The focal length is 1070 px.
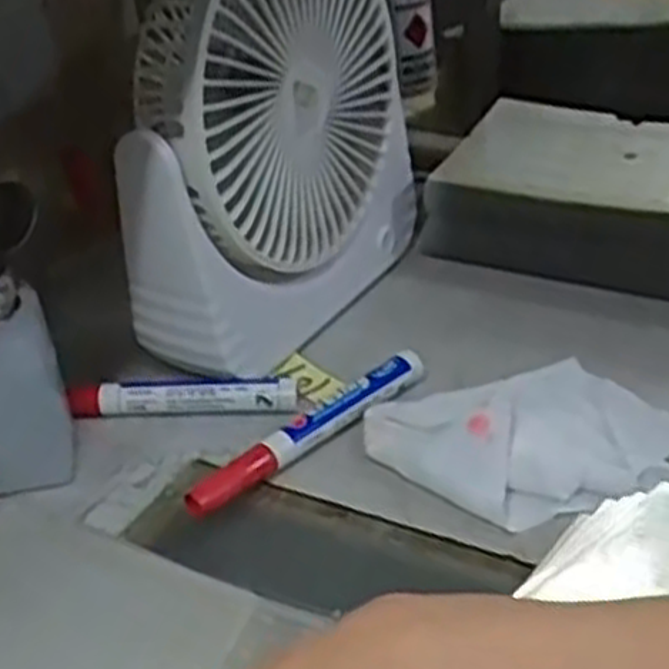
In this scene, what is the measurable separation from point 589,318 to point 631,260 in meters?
0.04

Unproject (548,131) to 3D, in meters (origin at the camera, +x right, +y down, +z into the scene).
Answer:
(0.131, -0.124, 0.665)

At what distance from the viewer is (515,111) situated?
68.4cm

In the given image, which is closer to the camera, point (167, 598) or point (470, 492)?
point (167, 598)

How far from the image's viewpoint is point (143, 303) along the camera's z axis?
1.725ft

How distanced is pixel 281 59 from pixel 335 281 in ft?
0.41

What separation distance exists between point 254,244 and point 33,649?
0.730ft

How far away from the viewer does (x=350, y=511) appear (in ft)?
1.52

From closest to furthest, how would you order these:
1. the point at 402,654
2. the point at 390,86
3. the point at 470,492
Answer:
1. the point at 402,654
2. the point at 470,492
3. the point at 390,86

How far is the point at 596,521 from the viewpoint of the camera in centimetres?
39.8

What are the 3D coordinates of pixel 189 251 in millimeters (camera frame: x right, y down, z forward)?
(-67, -38, 496)

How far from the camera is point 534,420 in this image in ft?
1.57

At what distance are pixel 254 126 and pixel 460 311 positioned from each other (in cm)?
17.3

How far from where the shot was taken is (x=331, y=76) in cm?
54.3

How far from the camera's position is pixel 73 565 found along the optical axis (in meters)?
0.41

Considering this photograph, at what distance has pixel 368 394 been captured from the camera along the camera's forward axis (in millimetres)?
513

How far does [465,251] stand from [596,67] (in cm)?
21.4

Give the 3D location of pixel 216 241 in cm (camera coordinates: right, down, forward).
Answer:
(-5.6, -4.3, 50.6)

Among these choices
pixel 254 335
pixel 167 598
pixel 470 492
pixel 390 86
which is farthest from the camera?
pixel 390 86

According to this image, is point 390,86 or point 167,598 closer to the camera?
point 167,598

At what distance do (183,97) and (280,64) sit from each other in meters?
0.07

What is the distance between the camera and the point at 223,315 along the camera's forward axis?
51.6 cm

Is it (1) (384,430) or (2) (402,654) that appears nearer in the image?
(2) (402,654)
